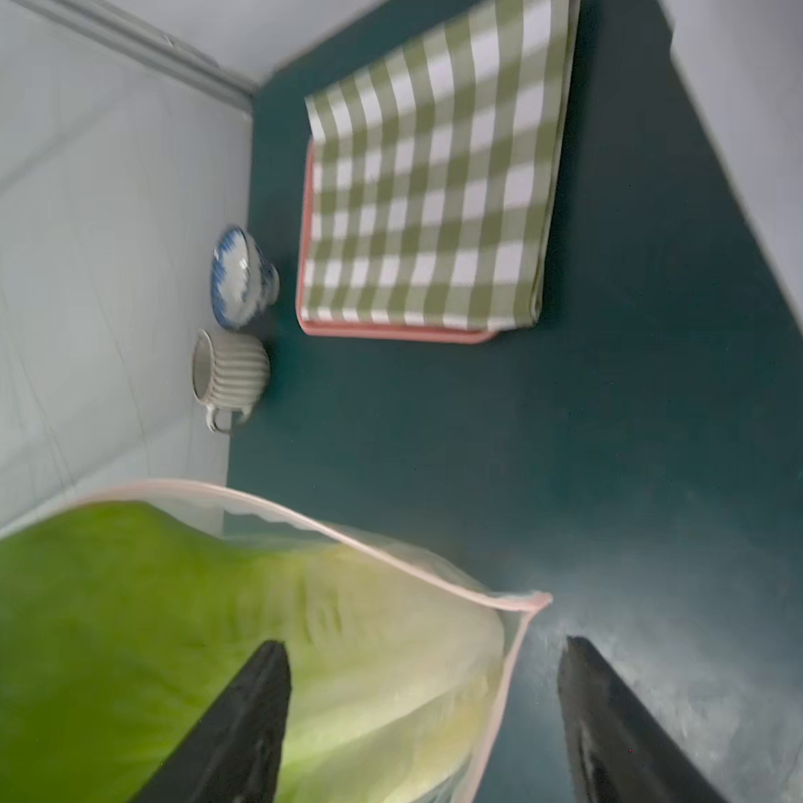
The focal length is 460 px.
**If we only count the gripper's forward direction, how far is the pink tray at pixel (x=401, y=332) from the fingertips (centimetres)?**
34.9

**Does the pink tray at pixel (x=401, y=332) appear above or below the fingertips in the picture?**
above

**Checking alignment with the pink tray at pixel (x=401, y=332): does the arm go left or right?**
left

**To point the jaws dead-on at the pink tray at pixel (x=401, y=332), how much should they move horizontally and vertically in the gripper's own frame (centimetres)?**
left: 1.4; down: 4.8

